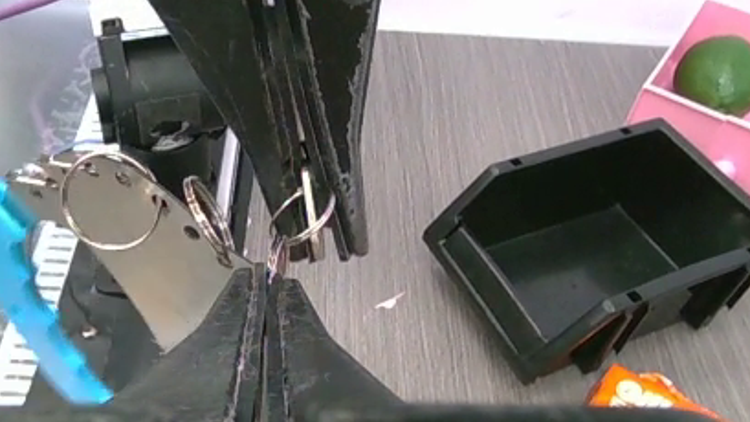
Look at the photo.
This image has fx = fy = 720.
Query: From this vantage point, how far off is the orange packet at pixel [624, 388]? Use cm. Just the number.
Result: 41
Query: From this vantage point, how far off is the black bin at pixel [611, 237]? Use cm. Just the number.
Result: 51
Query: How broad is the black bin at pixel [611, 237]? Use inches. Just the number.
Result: 5
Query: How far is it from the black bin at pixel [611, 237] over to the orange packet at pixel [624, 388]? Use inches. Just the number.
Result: 5
